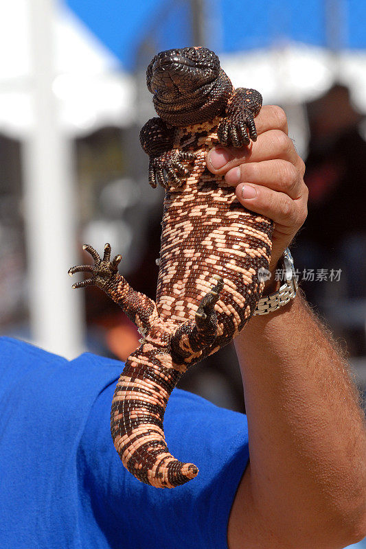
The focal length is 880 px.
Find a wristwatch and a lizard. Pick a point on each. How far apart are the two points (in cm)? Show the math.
Wristwatch: pixel (283, 289), depth ≈ 88.6 cm
Lizard: pixel (189, 252), depth ≈ 72.2 cm
Difference across the image ≈ 10.2 cm
Depth difference = 88.6 − 72.2 = 16.4 cm
Total distance = √(difference across the image² + depth difference²) = √(10.2² + 16.4²) = 19.3 cm
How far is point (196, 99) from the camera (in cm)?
73.9
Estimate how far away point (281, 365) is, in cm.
92.4
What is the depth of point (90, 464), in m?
1.142
